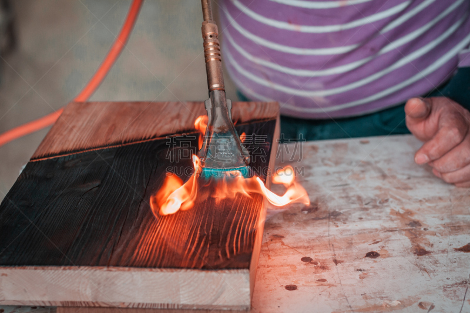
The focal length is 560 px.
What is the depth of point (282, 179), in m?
0.734
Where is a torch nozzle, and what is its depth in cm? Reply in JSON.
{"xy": [222, 140], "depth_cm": 64.5}
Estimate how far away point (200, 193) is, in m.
0.624
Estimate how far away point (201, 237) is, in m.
0.559
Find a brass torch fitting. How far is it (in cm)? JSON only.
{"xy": [212, 56], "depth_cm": 61.3}
